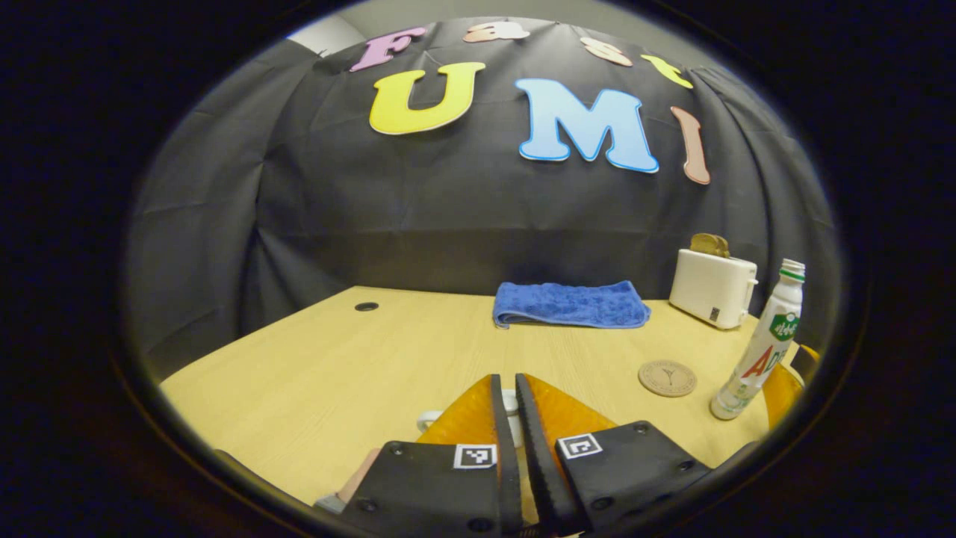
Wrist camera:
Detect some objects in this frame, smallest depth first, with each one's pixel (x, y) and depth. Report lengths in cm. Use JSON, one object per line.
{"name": "blue towel", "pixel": [619, 305], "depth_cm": 42.4}
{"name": "blue letter M", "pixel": [551, 104], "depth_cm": 45.0}

